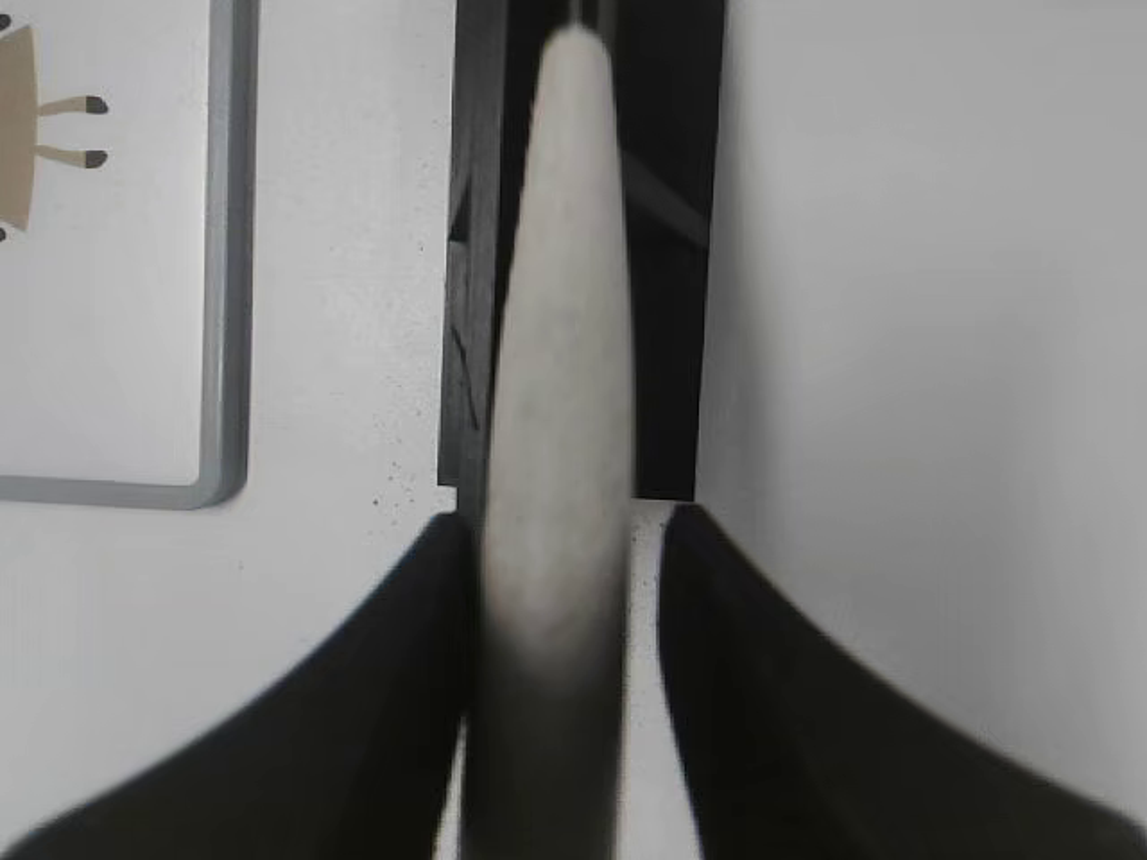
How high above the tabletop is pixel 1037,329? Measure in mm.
0 millimeters
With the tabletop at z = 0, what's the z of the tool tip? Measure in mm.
150 millimeters
